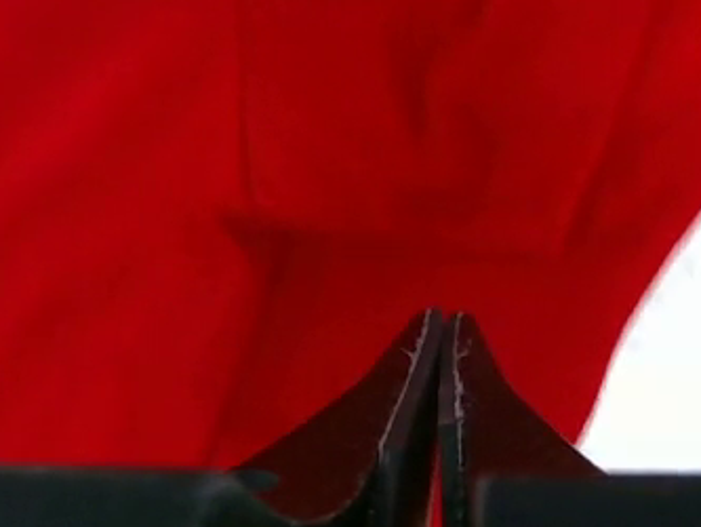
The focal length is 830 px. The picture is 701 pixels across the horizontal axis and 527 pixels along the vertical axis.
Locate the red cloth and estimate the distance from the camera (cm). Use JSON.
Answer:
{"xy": [329, 41], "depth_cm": 20.1}

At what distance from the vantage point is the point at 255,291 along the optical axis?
221mm

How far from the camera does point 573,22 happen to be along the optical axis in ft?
0.614

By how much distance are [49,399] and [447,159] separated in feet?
0.410

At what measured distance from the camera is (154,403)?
23.1cm

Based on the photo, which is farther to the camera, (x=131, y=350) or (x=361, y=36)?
(x=131, y=350)

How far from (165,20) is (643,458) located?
0.166 metres

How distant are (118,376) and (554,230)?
12.1 centimetres

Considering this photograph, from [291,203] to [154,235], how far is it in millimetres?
37

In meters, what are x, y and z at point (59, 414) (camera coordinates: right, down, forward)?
(-0.077, 0.040, 0.235)

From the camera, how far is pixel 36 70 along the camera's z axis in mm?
214

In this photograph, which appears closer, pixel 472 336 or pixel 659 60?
pixel 472 336

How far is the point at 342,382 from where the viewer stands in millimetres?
222

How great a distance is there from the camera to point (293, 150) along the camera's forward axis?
0.208 meters

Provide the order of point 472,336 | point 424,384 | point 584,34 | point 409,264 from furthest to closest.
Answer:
1. point 409,264
2. point 584,34
3. point 472,336
4. point 424,384

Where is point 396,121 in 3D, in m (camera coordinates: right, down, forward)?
(0.012, -0.035, 0.202)

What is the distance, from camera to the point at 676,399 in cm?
20.8

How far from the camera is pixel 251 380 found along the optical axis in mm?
227
